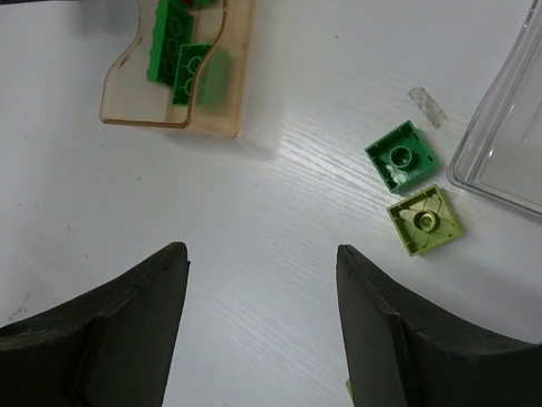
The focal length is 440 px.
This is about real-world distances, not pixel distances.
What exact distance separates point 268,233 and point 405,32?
0.537 ft

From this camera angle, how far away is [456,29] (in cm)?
26.5

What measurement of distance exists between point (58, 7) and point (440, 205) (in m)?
0.414

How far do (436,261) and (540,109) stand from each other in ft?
0.345

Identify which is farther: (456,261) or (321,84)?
(321,84)

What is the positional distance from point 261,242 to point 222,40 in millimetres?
144

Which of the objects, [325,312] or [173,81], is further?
[173,81]

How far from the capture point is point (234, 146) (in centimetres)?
33.3

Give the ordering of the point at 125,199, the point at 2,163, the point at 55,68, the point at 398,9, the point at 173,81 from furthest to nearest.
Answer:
the point at 2,163 → the point at 55,68 → the point at 125,199 → the point at 173,81 → the point at 398,9

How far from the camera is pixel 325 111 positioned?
30.1cm

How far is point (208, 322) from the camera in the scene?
1.094 ft

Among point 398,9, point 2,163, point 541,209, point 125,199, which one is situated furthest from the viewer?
point 2,163

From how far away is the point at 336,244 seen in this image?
0.292m

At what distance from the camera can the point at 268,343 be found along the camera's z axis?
31.0 centimetres

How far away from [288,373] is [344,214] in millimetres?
117

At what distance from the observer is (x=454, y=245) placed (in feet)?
0.850

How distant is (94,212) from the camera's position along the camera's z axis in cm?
39.4

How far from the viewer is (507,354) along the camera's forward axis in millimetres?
42

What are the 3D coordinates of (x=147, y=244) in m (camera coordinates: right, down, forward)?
(-0.103, 0.034, 0.365)

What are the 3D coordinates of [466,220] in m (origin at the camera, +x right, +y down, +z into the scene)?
(0.116, 0.010, 0.257)

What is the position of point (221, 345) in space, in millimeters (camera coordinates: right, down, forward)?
(-37, 106, 327)

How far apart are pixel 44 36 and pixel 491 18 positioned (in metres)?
0.412

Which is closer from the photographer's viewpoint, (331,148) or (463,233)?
(463,233)
